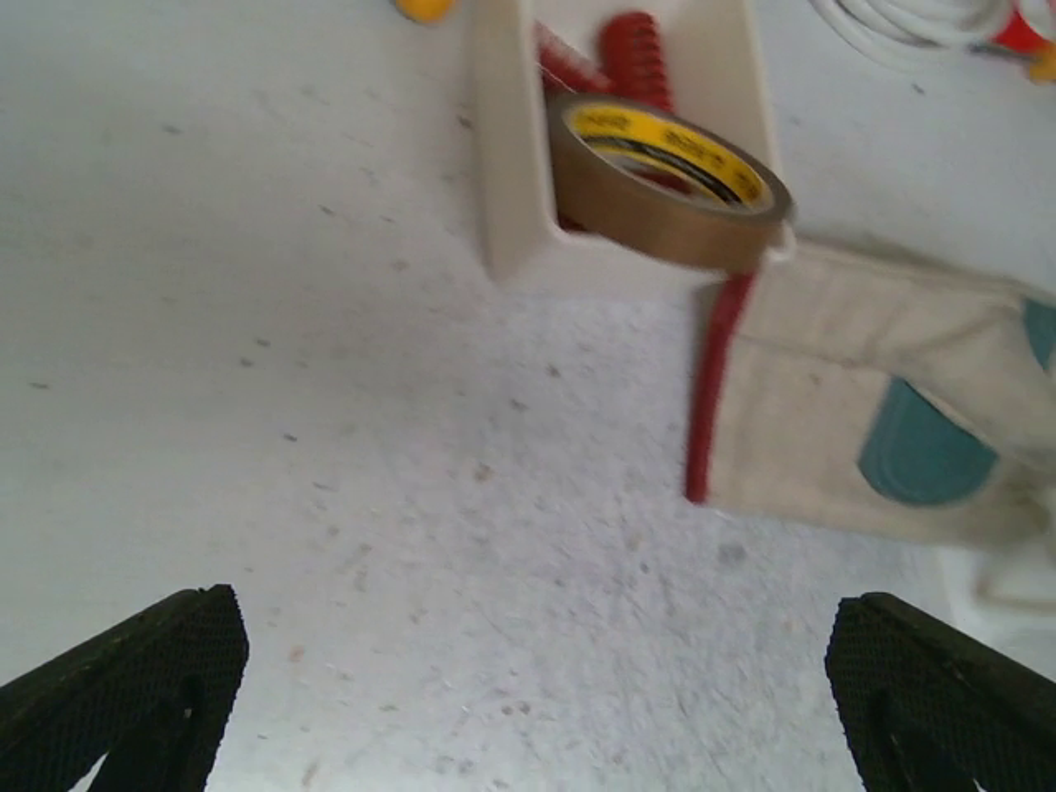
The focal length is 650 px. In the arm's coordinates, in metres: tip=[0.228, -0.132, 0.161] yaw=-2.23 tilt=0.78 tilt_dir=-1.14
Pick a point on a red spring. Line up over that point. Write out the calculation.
Red spring: pixel (566, 70)
Where the gripper would land: (369, 583)
Gap right in the picture: about 0.066 m
Gap up in the picture: about 0.214 m
Picture right, in the arm's axes = (cos(yaw), sin(yaw)) = (cos(-2.23), sin(-2.23)) = (-0.612, -0.790)
Picture up, in the arm's axes = (-sin(yaw), cos(yaw)) = (0.790, -0.612)
Move = gap right * picture right + gap up * picture up = 0.066 * (-0.612, -0.790) + 0.214 * (0.790, -0.612) = (0.129, -0.183) m
Goal = tip + move = (0.228, -0.132) + (0.129, -0.183) = (0.357, -0.315) m
Distance to move = sqrt(0.129^2 + (-0.183)^2) = 0.224 m
Lined up before the move (within 0.02 m)? 0.224 >= 0.02, so no
